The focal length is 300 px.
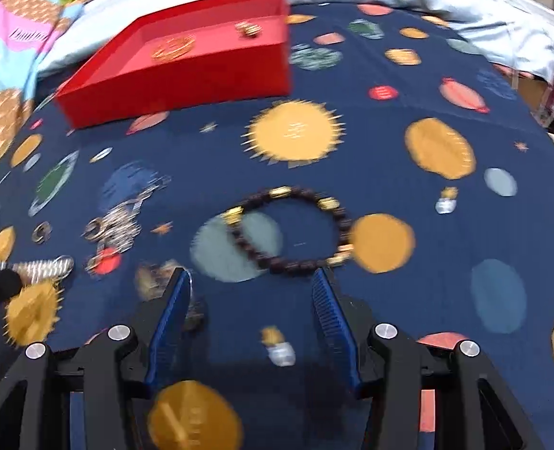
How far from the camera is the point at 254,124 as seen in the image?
0.220 meters

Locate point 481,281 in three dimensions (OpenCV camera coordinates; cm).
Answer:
(11.2, 3.3, 13.2)

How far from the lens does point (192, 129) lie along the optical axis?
228mm

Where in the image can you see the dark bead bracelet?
(291, 232)

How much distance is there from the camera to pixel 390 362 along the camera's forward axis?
0.225 feet

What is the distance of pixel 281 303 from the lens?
14.5 cm

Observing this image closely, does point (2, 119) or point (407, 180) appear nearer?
point (407, 180)

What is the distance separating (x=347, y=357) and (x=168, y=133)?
0.222m

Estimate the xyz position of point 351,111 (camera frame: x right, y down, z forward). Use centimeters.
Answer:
(6.0, -8.8, 21.5)

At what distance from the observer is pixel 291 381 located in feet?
0.405

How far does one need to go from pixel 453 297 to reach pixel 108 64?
0.436m

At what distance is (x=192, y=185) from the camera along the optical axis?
195mm

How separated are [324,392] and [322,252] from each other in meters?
0.073

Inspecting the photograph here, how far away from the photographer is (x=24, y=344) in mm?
138

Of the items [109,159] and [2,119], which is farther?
[2,119]

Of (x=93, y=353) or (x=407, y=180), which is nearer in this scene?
(x=93, y=353)

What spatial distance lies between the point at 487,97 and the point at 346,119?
0.159 metres

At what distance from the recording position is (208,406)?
120 millimetres
